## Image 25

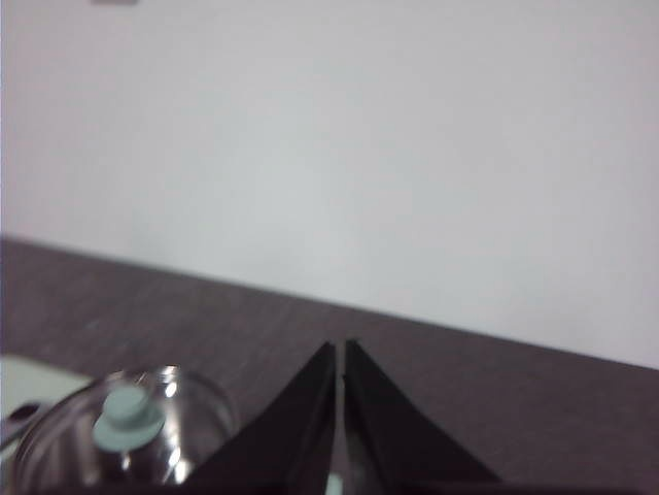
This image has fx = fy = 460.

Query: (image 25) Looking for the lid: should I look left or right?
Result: Left.
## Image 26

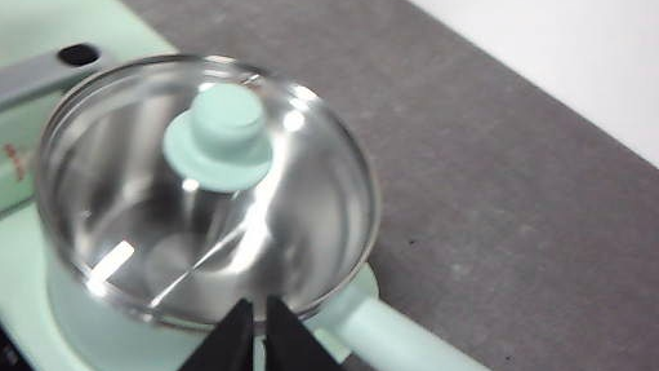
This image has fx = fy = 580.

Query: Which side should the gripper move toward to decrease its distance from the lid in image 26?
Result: Left.
